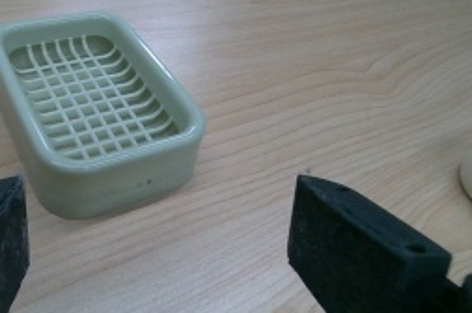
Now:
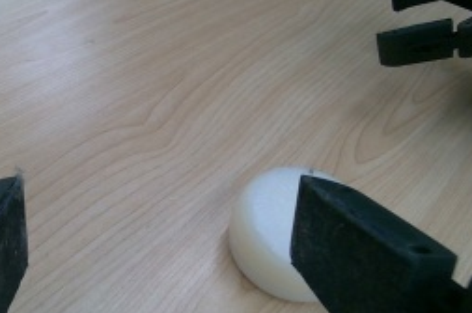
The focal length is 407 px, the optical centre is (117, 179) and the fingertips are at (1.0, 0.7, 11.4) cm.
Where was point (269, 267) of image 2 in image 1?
out of view
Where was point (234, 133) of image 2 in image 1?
[453, 99]
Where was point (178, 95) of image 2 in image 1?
[395, 59]
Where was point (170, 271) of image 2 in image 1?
[400, 185]
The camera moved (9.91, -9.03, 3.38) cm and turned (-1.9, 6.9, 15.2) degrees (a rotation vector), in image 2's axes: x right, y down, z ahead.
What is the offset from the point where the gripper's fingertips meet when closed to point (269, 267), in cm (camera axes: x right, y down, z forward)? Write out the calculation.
In image 1: out of view, so can't triangulate
Depth ≈ 18.1 cm
Right of the camera = (x - centre x) × depth / focal length = (269 - 117) × 18.1 / 407 = 6.8 cm
Down from the camera = (y - centre y) × depth / focal length = (267 - 179) × 18.1 / 407 = 3.9 cm
From the fingertips = (right, down, depth) - fingertips = (6.8, 3.9, 18.1) - (1.0, 0.7, 11.4) = (5.8, 3.2, 6.7) cm
Between the fingers? no
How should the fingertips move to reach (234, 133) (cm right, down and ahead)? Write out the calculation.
In image 1: (453, 99)
Lens distortion: small
With the camera's turn undone = (453, 99) rotated by (1.9, -6.9, -15.2) degrees = (350, 19)
Shift in x = 350 - 234 = 116 px
Pixels from centre = 350 - 117 = 233 px
Depth = (focal length × move right - pixels from centre × move ahead) / shift = (407 × 9.91 - 233 × 3.38) / 116 = (4033.37 - 787.54) / 116 = 3245.83 / 116 = 28.0 cm
Right of the camera = (x - centre x) × depth / focal length = (234 - 117) × 28.0 / 407 = 8.0 cm
Down from the camera = (y - centre y) × depth / focal length = (133 - 179) × 28.0 / 407 = -3.2 cm
From the fingertips = (right, down, depth) - fingertips = (8.0, -3.2, 28.0) - (1.0, 0.7, 11.4) = (7.0, -3.9, 16.6) cm
Between the fingers? no
